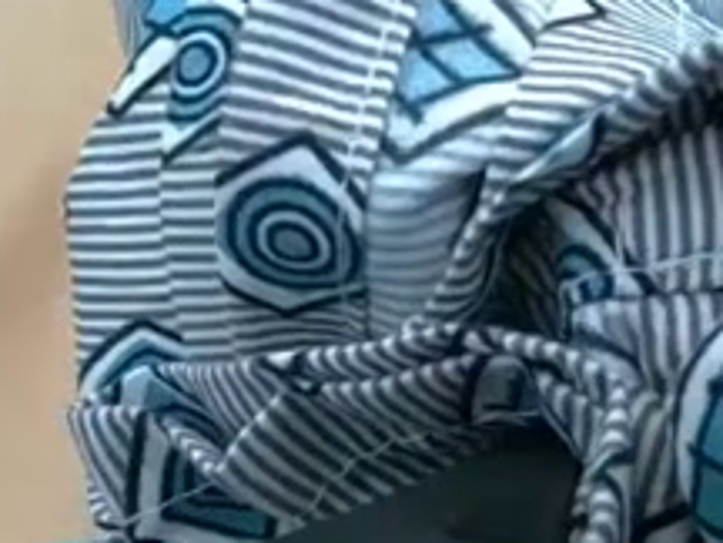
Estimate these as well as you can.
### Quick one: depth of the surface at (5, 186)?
37 centimeters

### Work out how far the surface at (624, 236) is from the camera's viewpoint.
10 centimeters

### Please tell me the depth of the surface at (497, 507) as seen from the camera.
7 centimeters

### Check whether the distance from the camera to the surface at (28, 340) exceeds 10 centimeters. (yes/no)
yes

